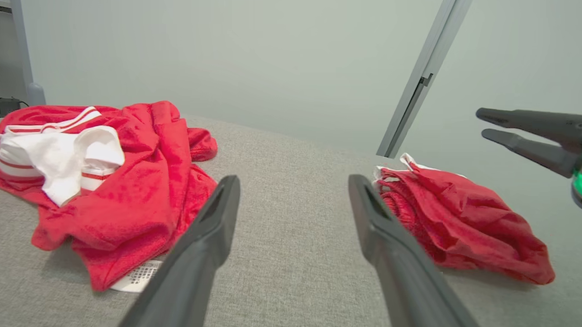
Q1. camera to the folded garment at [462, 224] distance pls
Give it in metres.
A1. 0.262

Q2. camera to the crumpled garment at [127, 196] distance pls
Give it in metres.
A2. 0.202

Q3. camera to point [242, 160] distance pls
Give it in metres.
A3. 0.351

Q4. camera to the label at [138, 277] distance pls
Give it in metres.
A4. 0.192

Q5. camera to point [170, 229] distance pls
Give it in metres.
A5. 0.196

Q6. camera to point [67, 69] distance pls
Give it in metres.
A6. 0.672

